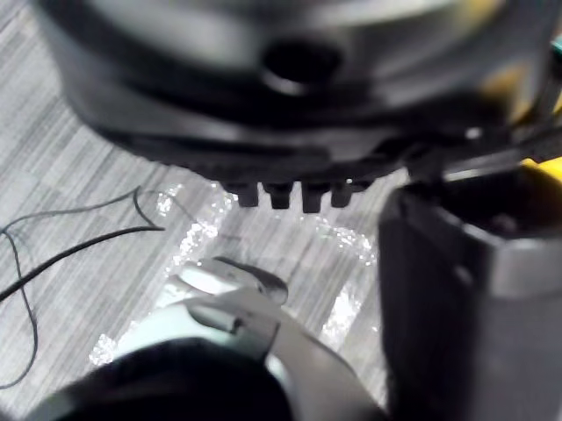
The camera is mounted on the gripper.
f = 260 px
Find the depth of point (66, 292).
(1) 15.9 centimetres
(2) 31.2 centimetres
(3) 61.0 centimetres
(3) 61.0 centimetres
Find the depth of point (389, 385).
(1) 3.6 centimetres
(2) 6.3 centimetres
(2) 6.3 centimetres
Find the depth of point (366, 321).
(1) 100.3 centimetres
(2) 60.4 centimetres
(2) 60.4 centimetres
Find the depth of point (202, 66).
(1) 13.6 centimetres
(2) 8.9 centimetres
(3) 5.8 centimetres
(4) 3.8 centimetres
(4) 3.8 centimetres
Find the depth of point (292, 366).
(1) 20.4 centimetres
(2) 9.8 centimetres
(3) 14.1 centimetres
(2) 9.8 centimetres
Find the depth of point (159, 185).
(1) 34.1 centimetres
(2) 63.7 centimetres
(2) 63.7 centimetres
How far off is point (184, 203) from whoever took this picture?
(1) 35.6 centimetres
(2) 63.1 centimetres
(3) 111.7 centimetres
(2) 63.1 centimetres
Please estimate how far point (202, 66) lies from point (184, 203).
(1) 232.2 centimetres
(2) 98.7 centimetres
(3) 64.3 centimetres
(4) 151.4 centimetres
(3) 64.3 centimetres
